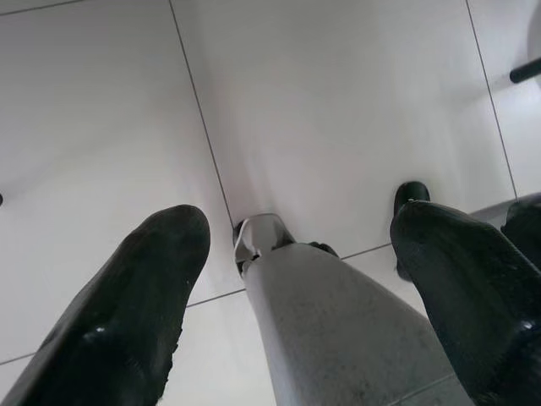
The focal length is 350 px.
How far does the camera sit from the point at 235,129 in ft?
2.121

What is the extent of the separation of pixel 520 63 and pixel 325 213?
0.503m

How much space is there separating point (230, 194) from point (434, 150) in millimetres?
414

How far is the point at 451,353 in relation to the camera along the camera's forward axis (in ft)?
0.251

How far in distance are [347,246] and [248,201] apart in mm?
212

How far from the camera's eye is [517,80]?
0.695 m

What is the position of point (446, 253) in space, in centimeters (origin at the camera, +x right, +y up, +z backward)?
(3.7, -1.1, -7.5)

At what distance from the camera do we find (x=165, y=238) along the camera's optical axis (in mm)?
80

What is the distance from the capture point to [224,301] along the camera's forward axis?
25.52 inches

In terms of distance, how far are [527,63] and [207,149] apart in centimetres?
64.1

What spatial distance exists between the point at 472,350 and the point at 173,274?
2.49 inches

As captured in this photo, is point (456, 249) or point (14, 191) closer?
point (456, 249)

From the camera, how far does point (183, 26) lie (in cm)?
63.2

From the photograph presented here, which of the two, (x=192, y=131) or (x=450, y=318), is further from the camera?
(x=192, y=131)

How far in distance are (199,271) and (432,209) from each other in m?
0.064

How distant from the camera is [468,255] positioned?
2.74 inches

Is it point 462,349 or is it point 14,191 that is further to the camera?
point 14,191

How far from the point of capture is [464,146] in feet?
2.295

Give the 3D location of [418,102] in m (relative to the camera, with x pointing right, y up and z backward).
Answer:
(0.281, 0.194, -0.685)

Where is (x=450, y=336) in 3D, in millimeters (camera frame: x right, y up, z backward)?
(38, -30, -76)

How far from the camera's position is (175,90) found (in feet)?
2.076
